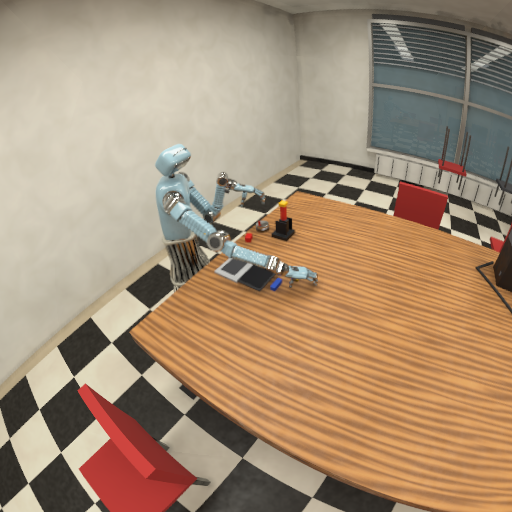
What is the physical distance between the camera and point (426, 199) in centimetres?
185.1

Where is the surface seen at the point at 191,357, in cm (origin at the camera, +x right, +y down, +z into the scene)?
(-28.7, 45.2, 105.8)

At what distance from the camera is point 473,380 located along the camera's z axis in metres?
0.753

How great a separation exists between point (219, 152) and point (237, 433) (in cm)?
326.5

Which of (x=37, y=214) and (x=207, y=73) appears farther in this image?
(x=207, y=73)

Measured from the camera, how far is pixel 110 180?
2.203 meters

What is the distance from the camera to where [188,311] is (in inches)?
50.19

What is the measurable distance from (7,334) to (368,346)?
2976 millimetres

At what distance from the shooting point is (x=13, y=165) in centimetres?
133.5

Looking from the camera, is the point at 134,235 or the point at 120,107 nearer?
the point at 120,107

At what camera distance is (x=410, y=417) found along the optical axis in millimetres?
723

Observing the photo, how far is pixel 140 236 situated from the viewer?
107.74 inches

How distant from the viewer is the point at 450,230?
9.348 feet

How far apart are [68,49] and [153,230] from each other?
2.224m

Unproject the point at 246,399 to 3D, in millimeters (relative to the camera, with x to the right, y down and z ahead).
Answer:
(-37, 558, 890)

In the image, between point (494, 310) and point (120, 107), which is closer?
point (494, 310)

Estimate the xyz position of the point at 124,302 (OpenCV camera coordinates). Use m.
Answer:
(-1.350, 0.478, 2.370)

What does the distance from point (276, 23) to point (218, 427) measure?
549.4cm

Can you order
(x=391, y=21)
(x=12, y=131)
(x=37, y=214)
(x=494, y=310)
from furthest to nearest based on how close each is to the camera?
(x=391, y=21) > (x=37, y=214) > (x=12, y=131) > (x=494, y=310)

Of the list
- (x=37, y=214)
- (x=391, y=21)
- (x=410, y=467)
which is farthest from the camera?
(x=391, y=21)

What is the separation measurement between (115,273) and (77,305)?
22.64 inches

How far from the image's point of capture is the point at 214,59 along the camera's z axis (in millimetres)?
2614

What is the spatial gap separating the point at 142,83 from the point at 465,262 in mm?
3243
